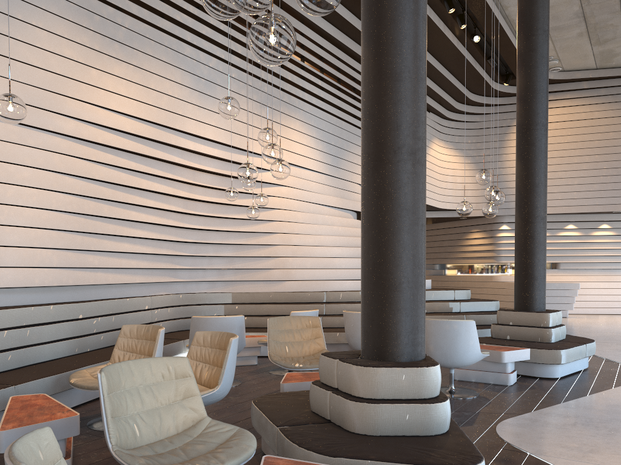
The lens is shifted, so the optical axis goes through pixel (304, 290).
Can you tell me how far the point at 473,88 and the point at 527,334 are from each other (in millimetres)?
8910

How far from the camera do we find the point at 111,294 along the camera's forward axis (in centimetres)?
617

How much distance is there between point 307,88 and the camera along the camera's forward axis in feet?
28.2

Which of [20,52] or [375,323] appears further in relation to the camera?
[20,52]

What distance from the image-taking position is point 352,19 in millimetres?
9026

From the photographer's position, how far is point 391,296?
9.75 feet

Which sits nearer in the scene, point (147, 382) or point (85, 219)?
point (147, 382)

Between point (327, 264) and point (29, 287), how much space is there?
4463 millimetres

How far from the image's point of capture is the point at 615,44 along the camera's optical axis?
11.6 meters

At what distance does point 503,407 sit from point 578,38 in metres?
10.00

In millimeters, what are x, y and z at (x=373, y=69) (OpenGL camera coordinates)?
(384, 1233, -2978)

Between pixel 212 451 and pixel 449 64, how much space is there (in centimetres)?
1144

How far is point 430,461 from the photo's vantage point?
242cm

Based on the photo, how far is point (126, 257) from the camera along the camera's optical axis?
6172mm

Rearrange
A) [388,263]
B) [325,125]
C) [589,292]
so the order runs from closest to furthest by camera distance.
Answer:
[388,263] < [325,125] < [589,292]

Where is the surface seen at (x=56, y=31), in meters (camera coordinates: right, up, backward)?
(-2.29, 2.40, -4.95)

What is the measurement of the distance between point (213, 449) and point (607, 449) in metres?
2.71

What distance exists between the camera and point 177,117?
6.23m

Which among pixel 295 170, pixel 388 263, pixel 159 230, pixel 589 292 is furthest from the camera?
pixel 589 292

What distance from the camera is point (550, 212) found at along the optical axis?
45.4 feet

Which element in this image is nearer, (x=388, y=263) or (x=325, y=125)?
(x=388, y=263)

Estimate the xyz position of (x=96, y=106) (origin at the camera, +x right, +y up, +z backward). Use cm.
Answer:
(-208, 184, -533)

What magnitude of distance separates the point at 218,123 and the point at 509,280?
10948 mm
